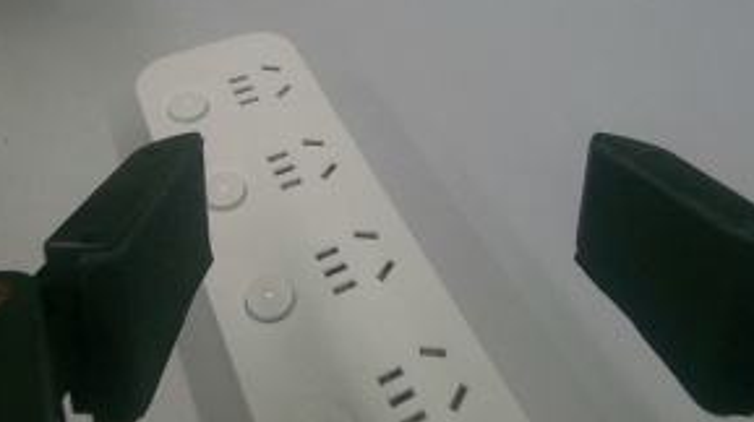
Confirm or deny: the round button located at column 272, row 290 is wider than 3 centimetres.
Answer: no
